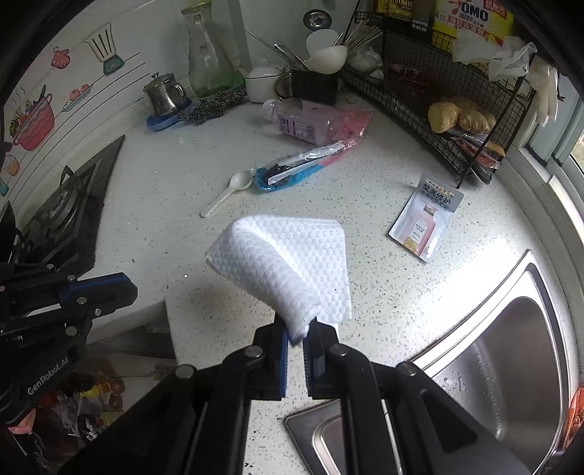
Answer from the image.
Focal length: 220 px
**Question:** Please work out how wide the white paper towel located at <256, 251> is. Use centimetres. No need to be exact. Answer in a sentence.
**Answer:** To fit around the white paper towel located at <256, 251>, the fingers should spread 9 cm.

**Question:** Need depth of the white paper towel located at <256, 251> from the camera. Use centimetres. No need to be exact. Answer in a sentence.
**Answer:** The white paper towel located at <256, 251> lies at roughly 11 cm from the camera.

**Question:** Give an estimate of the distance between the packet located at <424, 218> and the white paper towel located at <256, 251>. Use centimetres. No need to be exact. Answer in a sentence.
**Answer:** Measured in 3D, the distance from the packet located at <424, 218> to the white paper towel located at <256, 251> is 22 cm.

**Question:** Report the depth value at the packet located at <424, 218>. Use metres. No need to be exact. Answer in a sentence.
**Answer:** Relative to the camera, the packet located at <424, 218> sits at a depth of 0.24 m.

